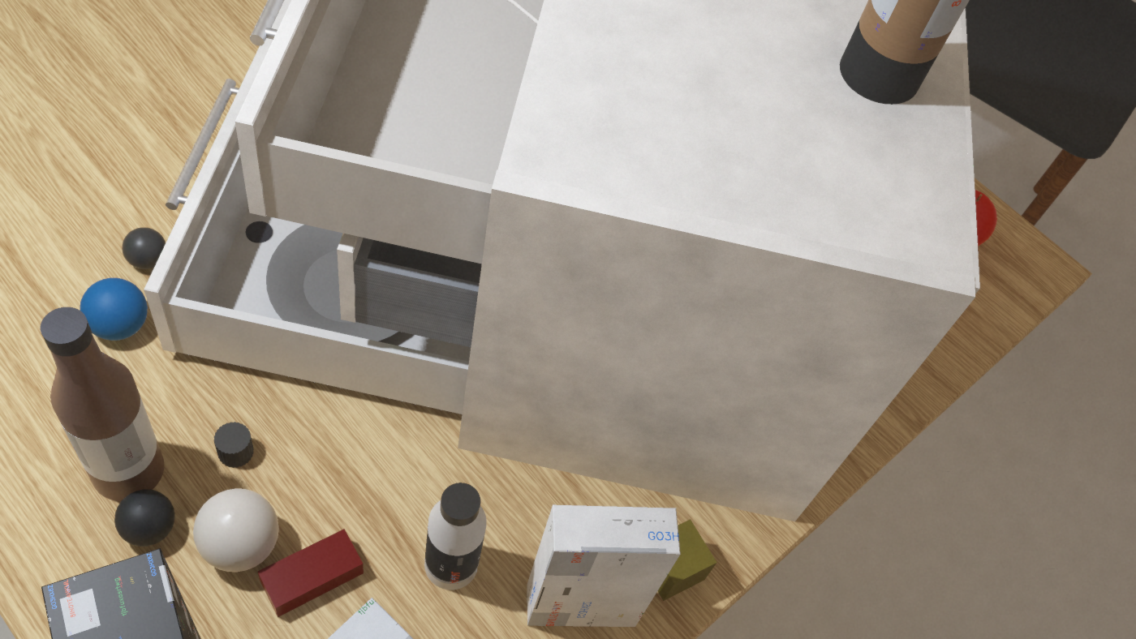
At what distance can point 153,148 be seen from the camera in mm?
1139

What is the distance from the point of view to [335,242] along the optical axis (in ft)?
3.53

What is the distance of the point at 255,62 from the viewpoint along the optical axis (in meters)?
1.07

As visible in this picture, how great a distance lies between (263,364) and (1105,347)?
174.3 cm

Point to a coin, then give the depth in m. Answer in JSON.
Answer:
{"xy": [259, 232], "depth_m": 1.076}

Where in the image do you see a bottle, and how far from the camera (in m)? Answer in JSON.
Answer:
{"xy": [101, 409], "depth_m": 0.814}

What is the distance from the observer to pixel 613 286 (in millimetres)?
761

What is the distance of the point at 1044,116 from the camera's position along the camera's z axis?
1.79m

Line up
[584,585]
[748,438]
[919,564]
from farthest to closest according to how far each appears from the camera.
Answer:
[919,564] > [748,438] > [584,585]

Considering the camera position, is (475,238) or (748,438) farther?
(748,438)

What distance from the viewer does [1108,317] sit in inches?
85.83

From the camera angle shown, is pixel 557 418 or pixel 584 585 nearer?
pixel 584 585

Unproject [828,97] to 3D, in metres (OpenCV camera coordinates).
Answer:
(0.186, -0.158, 0.786)

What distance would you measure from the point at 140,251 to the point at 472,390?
1.186 ft

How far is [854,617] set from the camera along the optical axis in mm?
1765

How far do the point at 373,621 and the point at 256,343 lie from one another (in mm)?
264

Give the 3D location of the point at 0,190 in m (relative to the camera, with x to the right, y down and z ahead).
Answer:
(-0.557, -0.127, 1.086)

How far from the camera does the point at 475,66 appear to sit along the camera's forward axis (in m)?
0.91

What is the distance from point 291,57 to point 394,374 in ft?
0.99
